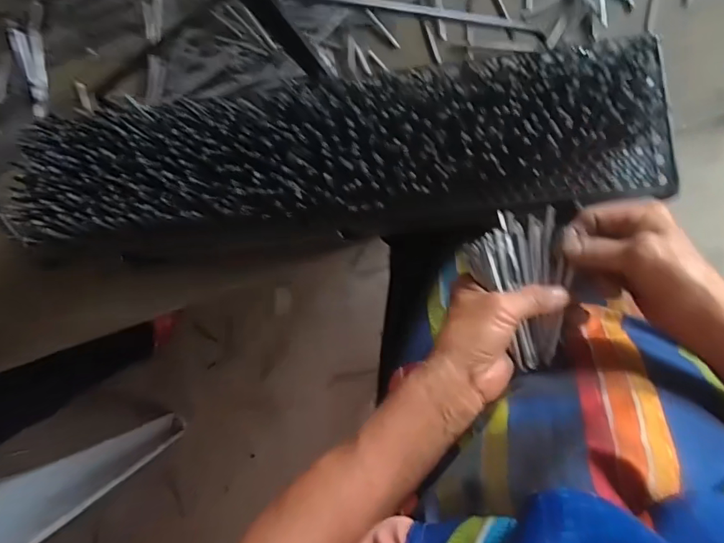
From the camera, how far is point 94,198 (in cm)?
46.5

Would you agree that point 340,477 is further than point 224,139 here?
No

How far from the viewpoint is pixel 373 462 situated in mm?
345

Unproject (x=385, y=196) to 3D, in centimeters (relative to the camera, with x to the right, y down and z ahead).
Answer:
(2.2, -6.5, 40.3)

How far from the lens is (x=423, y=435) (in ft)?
1.134

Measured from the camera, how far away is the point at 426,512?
0.319 metres

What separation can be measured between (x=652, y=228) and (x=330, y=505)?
0.296 meters

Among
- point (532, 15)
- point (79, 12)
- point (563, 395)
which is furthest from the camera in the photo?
point (79, 12)

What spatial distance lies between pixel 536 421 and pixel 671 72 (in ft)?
1.301

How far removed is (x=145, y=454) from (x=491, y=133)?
938 millimetres

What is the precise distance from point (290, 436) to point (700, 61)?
37.06 inches

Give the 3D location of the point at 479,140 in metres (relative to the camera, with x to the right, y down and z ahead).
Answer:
(0.098, -0.109, 0.380)

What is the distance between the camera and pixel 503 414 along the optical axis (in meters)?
0.338

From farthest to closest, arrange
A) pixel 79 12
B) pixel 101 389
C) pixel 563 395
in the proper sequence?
pixel 101 389, pixel 79 12, pixel 563 395

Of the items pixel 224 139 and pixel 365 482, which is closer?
pixel 365 482

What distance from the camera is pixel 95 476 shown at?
88.3 cm

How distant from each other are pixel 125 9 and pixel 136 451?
2.496 ft

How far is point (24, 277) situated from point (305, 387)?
554mm

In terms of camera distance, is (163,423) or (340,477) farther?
(163,423)

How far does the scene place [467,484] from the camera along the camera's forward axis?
1.021 ft

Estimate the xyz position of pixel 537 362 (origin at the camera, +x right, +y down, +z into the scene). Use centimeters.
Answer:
(13.6, 6.9, 36.3)

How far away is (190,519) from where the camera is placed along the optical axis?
1.076 metres

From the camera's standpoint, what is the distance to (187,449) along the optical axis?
1104 millimetres
